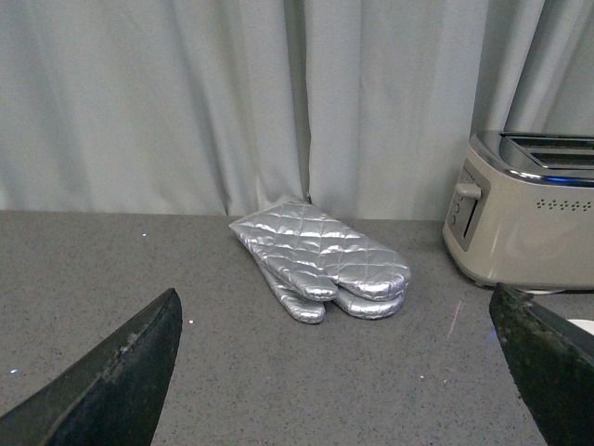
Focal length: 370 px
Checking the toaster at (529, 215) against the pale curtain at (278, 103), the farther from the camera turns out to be the pale curtain.
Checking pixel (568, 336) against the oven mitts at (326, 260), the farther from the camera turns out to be the oven mitts at (326, 260).
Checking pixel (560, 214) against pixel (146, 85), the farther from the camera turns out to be pixel (146, 85).
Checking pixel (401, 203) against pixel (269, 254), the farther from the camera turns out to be pixel (401, 203).
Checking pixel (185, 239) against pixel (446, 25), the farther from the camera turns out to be pixel (185, 239).
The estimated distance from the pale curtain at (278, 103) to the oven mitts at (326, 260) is 24.9 centimeters.
